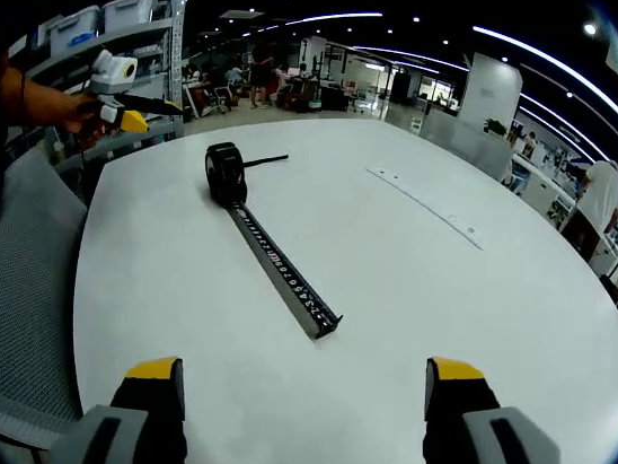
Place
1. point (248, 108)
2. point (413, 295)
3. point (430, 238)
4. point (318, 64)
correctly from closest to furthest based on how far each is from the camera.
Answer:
point (413, 295)
point (430, 238)
point (248, 108)
point (318, 64)

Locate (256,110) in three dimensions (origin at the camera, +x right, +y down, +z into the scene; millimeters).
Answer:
(-996, -2371, 4097)

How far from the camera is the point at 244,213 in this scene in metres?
0.319

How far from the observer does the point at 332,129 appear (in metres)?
0.772

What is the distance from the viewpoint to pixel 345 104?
4.584 meters

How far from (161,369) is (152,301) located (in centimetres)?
15.6

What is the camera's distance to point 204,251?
268 millimetres

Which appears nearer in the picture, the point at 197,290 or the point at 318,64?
the point at 197,290

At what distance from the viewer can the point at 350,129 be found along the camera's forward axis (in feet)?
2.688

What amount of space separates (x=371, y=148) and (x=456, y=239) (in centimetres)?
40.5

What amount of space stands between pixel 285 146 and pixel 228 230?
35.4 centimetres

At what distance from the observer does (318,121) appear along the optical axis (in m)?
0.851

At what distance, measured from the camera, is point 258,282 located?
243mm

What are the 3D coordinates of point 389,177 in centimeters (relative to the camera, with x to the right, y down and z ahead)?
(17.9, -12.2, 50.0)

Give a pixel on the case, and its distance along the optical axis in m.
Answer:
(223, 171), 0.314 m

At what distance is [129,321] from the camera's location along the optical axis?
0.178 meters

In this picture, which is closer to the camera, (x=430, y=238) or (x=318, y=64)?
(x=430, y=238)

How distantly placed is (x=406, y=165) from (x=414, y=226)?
11.76 inches
